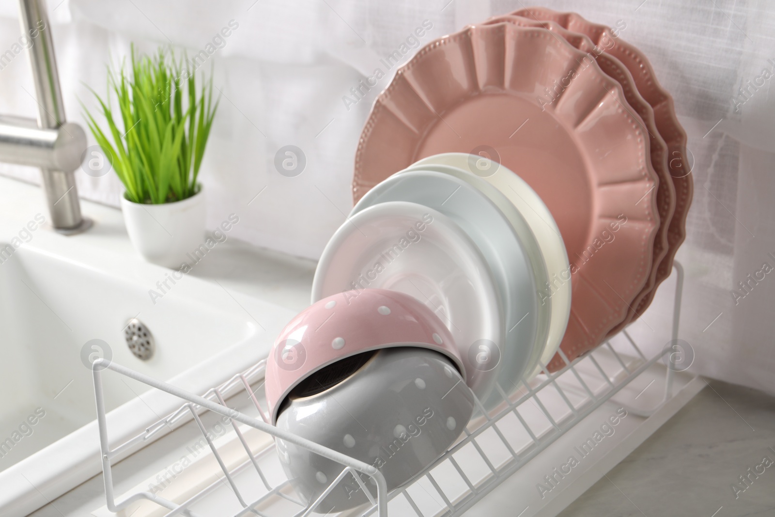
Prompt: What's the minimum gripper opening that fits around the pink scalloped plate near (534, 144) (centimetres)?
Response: 24.0

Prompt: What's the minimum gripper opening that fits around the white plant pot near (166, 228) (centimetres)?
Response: 7.8

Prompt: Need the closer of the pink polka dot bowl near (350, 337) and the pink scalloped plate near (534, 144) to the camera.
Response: pink polka dot bowl

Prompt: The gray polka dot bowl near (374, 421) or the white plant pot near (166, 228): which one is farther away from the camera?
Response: white plant pot

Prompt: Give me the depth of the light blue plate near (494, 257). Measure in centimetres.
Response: 84.1

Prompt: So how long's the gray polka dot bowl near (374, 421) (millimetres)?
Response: 126

